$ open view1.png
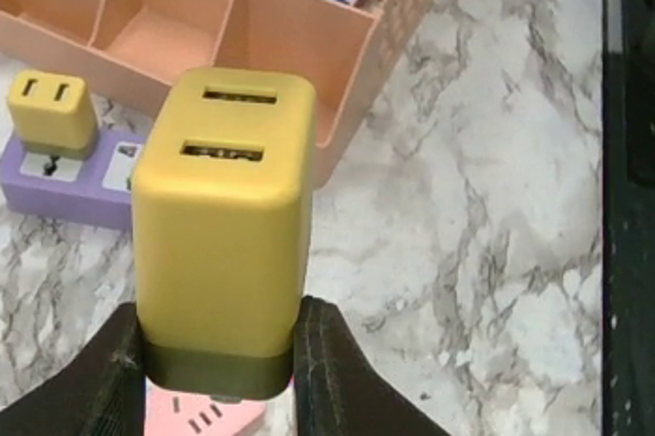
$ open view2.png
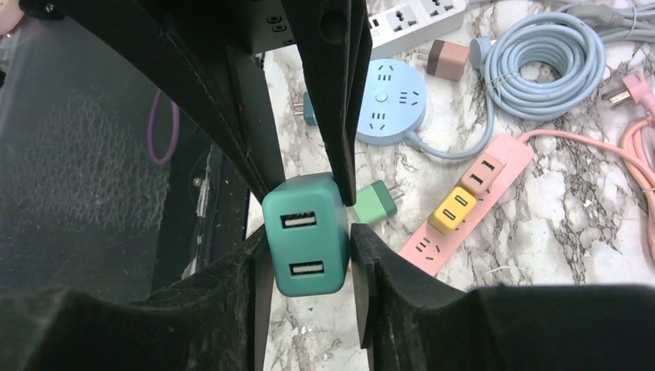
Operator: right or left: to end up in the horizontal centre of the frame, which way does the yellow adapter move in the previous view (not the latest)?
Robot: right
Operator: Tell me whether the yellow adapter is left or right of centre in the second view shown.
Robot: right
